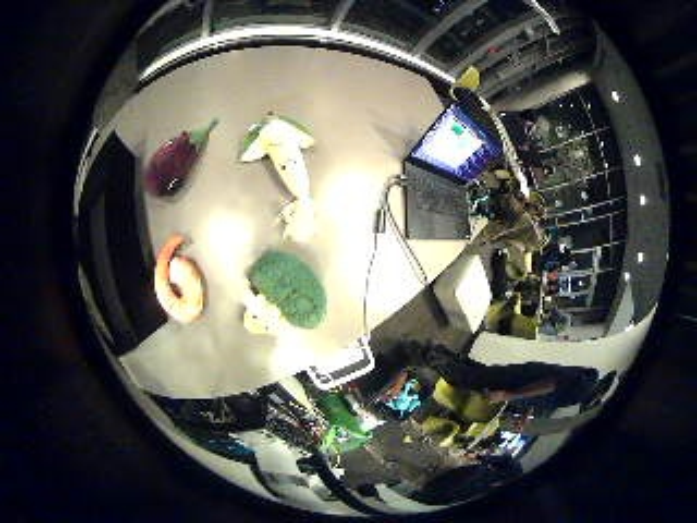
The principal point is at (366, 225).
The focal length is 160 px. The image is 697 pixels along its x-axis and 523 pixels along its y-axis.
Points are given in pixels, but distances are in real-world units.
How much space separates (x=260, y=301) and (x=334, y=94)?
56.2cm

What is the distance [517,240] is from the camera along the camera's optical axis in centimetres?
104.5

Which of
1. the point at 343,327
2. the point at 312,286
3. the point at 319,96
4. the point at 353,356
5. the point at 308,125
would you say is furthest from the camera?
the point at 353,356

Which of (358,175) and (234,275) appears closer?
(234,275)

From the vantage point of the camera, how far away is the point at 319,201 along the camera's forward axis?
14.01 inches

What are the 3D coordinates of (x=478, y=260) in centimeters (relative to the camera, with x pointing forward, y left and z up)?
(127.4, -96.3, -37.7)

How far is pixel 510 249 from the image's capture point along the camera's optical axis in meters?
2.374

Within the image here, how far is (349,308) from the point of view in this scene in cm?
34.4

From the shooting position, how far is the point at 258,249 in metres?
0.275

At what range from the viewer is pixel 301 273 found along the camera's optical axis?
0.236 metres

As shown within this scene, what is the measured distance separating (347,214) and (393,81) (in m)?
0.645

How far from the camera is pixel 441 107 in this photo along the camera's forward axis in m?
0.752

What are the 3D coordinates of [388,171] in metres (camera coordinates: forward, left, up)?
(0.475, -0.055, 0.141)

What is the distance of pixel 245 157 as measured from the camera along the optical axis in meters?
0.271

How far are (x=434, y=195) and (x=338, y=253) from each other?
14.85 inches

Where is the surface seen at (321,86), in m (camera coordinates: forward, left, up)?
(0.403, 0.151, 0.407)

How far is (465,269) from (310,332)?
1294 mm

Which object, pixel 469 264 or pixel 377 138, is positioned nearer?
pixel 377 138

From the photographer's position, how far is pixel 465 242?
0.620 metres

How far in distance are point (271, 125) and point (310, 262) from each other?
294 millimetres

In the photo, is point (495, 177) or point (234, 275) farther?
point (495, 177)

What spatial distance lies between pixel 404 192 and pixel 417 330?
130.3 cm

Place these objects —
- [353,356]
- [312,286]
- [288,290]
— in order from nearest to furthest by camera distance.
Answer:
[288,290], [312,286], [353,356]
